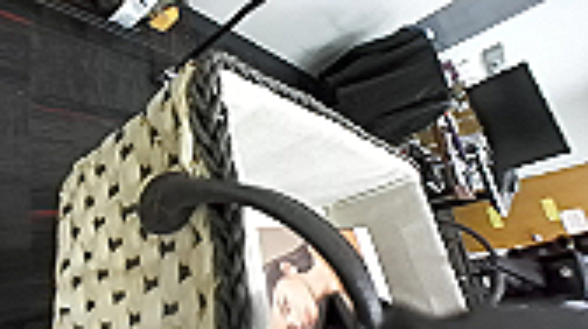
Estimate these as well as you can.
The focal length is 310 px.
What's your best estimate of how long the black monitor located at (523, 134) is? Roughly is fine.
54 centimeters
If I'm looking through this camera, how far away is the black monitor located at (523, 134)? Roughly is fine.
177 centimeters
